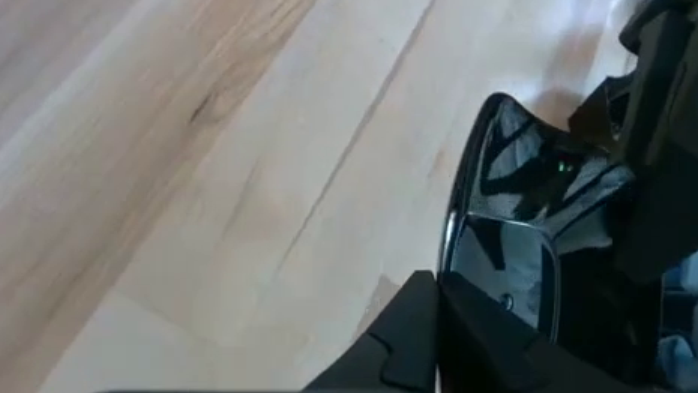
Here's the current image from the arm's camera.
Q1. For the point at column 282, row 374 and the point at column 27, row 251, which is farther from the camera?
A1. point at column 282, row 374

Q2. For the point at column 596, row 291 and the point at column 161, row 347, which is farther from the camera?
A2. point at column 161, row 347

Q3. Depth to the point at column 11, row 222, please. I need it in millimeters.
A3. 137

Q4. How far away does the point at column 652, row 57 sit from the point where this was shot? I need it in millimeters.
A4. 139

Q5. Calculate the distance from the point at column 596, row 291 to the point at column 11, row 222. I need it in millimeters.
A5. 161

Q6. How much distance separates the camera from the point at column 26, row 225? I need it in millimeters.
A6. 138

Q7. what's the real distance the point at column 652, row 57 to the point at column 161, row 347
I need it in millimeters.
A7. 174

